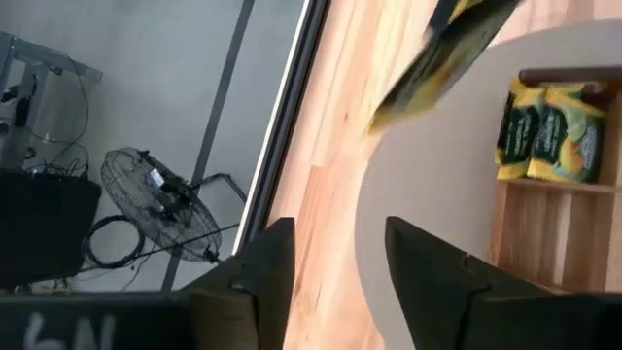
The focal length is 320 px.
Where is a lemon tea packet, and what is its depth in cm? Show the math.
Position in the image: (565, 161)
Endpoints: (560, 181), (580, 101)
Apparent size = √((580 − 560)² + (181 − 101)²) = 82 px
True size ≈ 5.9 cm
Depth = focal length × true size / apparent size = 320 × 5.9 / 82 = 23.0 cm
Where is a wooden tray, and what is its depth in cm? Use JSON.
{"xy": [558, 219], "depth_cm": 25.7}
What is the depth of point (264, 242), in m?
0.08
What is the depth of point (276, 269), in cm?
7.6
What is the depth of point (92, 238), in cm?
184.9
